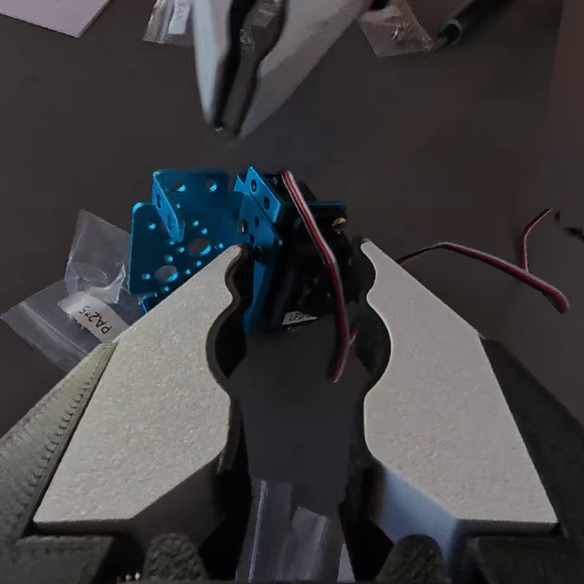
<question>Looking at this photo, what's the depth of the black servo located at (300, 277)? A rough figure will do.</question>
<answer>15 cm</answer>
<question>Looking at this photo, what's the depth of the blue metal bracket located at (177, 243)? A rough figure will do.</question>
<answer>16 cm</answer>
<question>Looking at this photo, what's the depth of point (417, 484)? A rough figure will do.</question>
<answer>7 cm</answer>
<question>Looking at this photo, what's the depth of point (536, 383)? A rough figure will do.</question>
<answer>8 cm</answer>
<question>Looking at this photo, what's the depth of point (494, 62)? A rough figure will do.</question>
<answer>29 cm</answer>
<question>Looking at this photo, what's the depth of point (494, 73)? A rough figure will do.</question>
<answer>29 cm</answer>
<question>closest to cam between point (190, 455) and point (399, 316)?</question>
<answer>Point (190, 455)</answer>
